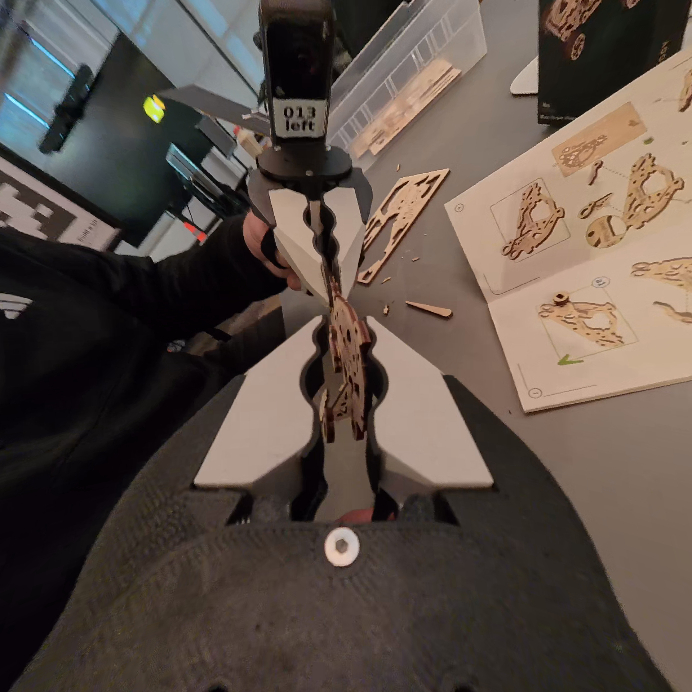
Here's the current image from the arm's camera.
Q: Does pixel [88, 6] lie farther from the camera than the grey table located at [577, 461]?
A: yes
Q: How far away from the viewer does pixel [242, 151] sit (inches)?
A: 156.7 in
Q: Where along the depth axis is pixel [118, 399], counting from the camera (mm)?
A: 276 mm
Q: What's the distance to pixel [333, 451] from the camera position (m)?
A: 0.248 m
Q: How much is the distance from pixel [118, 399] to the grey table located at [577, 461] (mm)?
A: 356 mm
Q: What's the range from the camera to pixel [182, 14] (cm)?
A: 341.9 cm
